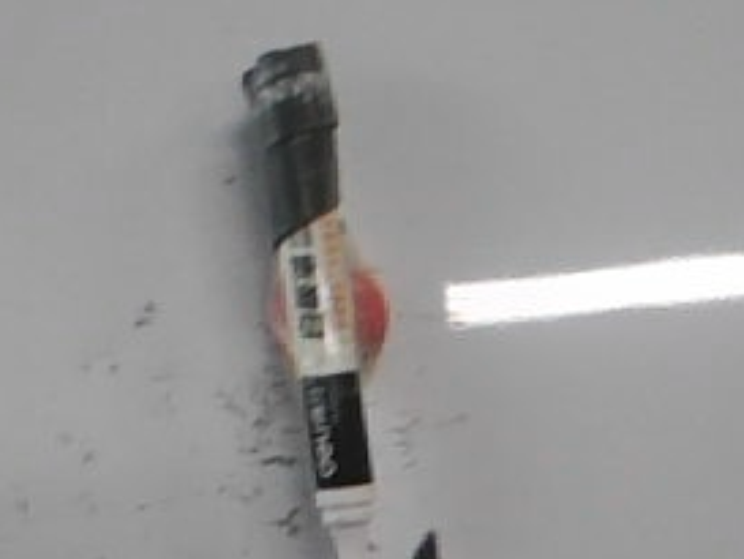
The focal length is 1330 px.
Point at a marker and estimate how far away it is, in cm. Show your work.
Pixel: (287, 88)
Endpoints: (283, 317), (355, 306)
Apparent size = sqrt((355 - 283)^2 + (317 - 306)^2) = 73 px
True size: about 1.8 cm
Distance from the camera = focal length * true size / apparent size = 1330 * 1.8 / 73 = 32.8 cm
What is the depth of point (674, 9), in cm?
34.5
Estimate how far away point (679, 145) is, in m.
0.346
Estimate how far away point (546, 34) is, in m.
0.345
